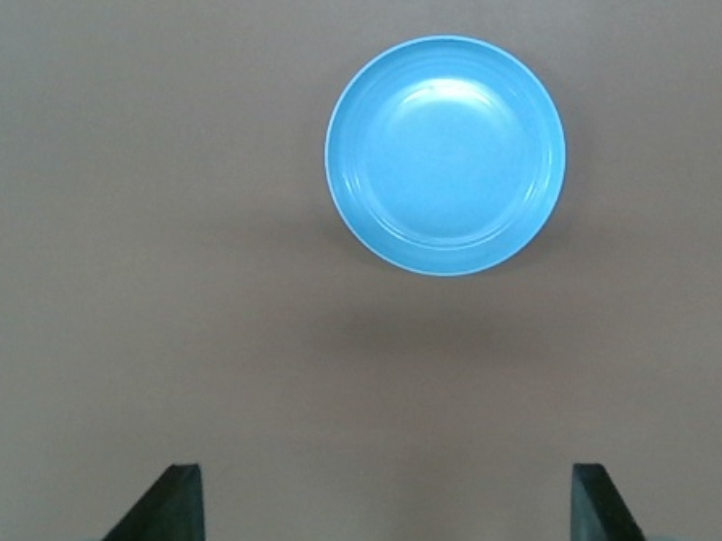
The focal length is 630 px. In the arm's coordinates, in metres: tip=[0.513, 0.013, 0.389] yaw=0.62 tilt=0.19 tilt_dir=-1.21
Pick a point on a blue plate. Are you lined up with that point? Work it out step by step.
Blue plate: pixel (446, 154)
Going straight down, the gripper lands at: (437, 190)
Offset right in the image ≈ 0.007 m
Offset up in the image ≈ 0.031 m
Image right, in the arm's axes = (cos(yaw), sin(yaw)) = (cos(0.62), sin(0.62)) = (0.814, 0.581)
Image up, in the arm's axes = (-sin(yaw), cos(yaw)) = (-0.581, 0.814)
Move = offset right * image right + offset up * image up = 0.007 * (0.814, 0.581) + 0.031 * (-0.581, 0.814) = (-0.012, 0.029) m
Target = tip + move = (0.513, 0.013) + (-0.012, 0.029) = (0.501, 0.042) m
Length of the move = sqrt((-0.012)^2 + 0.029^2) = 0.031 m
Lined up (within 0.02 m)? 0.031 >= 0.02, so no
